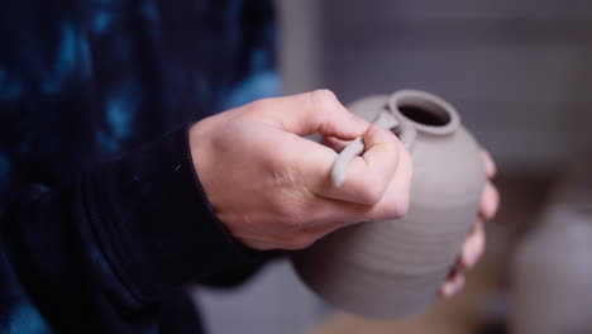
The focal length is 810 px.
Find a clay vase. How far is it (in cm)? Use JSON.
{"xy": [411, 238], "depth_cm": 40.3}
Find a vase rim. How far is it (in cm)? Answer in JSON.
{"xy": [426, 108], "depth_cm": 42.5}
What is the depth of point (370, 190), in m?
0.323
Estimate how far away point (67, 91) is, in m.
0.405
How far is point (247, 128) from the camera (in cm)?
33.2
